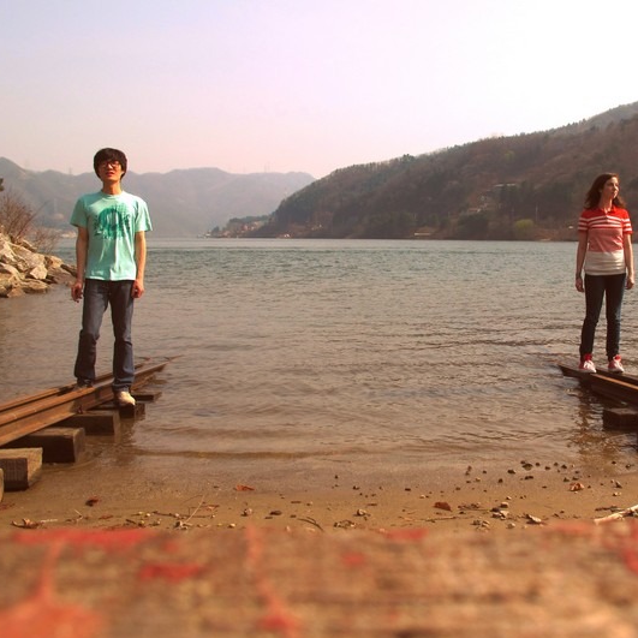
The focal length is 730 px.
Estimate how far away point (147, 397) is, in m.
7.45
